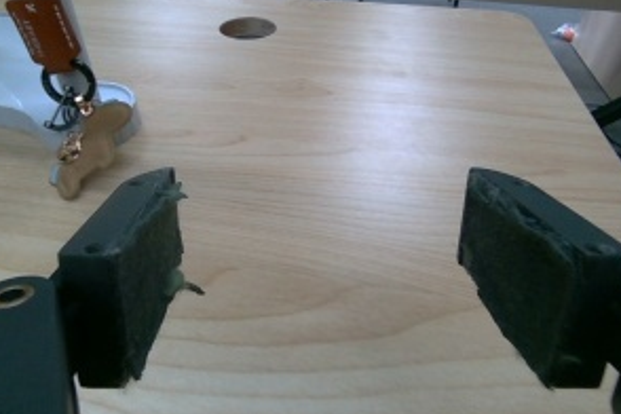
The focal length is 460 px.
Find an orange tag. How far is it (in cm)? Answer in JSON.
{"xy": [36, 13], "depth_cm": 20.9}
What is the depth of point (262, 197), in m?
0.231
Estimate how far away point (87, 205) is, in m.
0.226
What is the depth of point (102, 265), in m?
0.067
